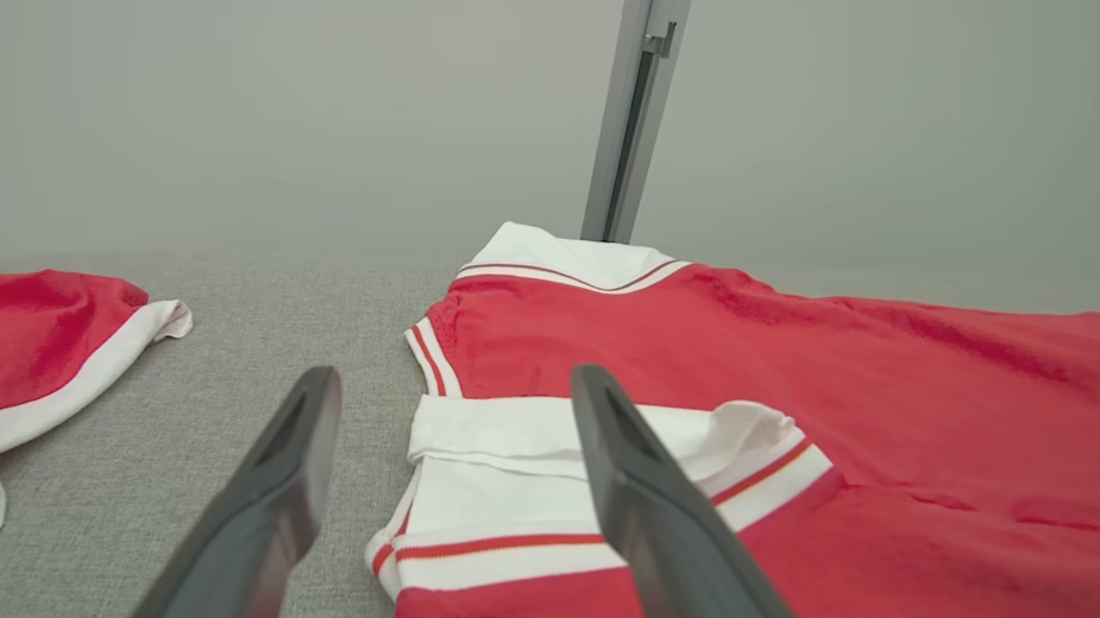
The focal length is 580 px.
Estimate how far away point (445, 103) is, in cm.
65.7
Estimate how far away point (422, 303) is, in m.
0.349
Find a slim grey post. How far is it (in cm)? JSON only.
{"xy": [657, 7], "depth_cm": 61.0}
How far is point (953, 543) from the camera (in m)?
0.188
